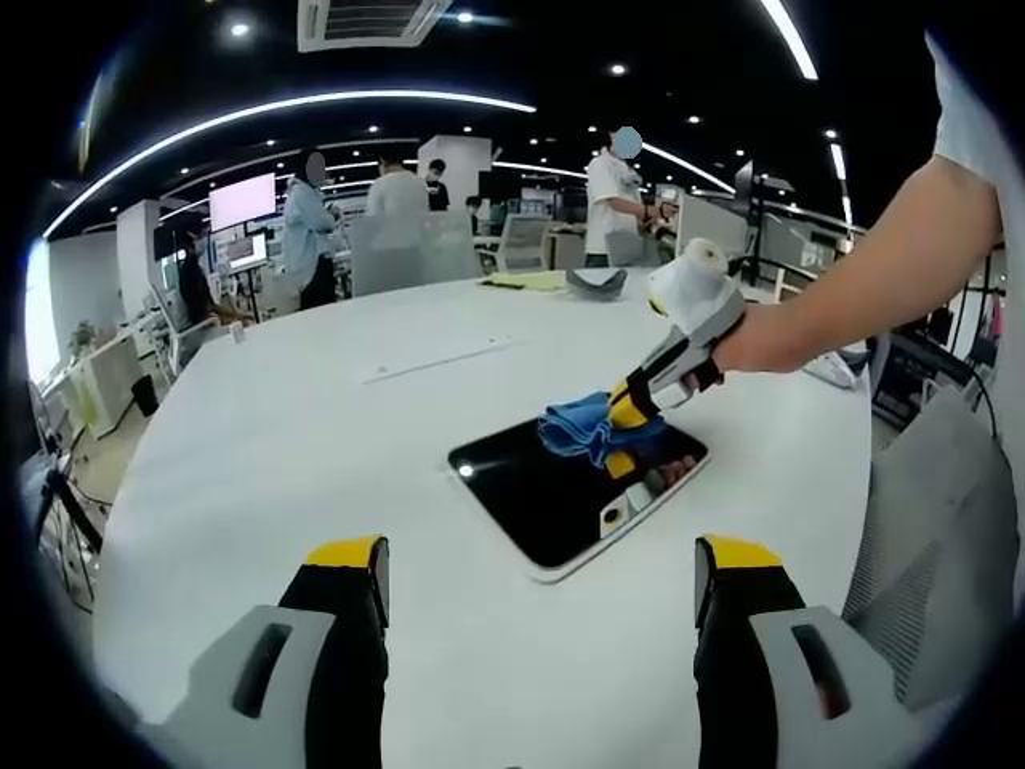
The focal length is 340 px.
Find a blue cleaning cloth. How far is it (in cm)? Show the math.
Pixel: (574, 428)
Opposite edges: (544, 412), (648, 445)
Apparent size = sqrt((648 - 544)^2 + (445 - 412)^2) = 109 px
Actual size ≈ 11.5 cm
Distance from the camera = focal length * actual size / apparent size = 340 * 11.5 / 109 = 35.9 cm
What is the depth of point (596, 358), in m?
0.541
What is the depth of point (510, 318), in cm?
71.3
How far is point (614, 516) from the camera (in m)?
0.254
